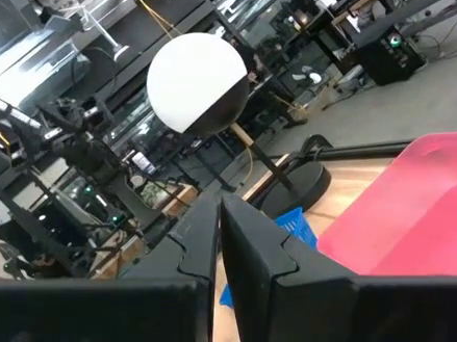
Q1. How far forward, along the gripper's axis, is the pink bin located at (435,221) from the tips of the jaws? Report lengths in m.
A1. Still 0.221 metres.

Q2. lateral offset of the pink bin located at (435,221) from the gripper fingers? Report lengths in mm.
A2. 254 millimetres right, roughly.

